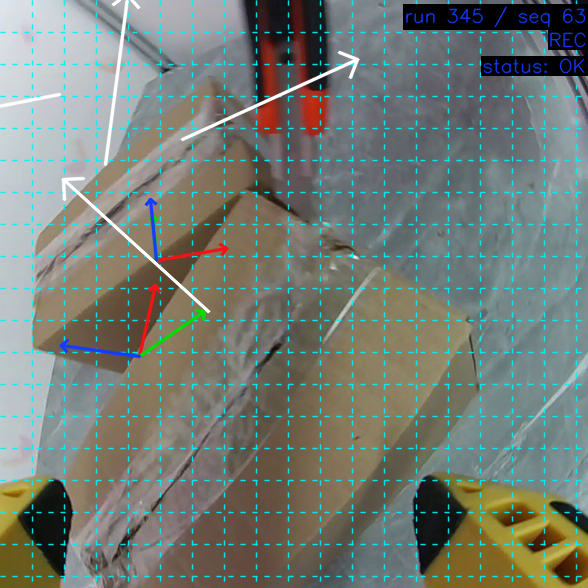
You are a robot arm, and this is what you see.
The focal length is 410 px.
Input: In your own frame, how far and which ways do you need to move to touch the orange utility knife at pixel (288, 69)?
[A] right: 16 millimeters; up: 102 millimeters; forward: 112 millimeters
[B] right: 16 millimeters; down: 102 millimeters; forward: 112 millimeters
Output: A
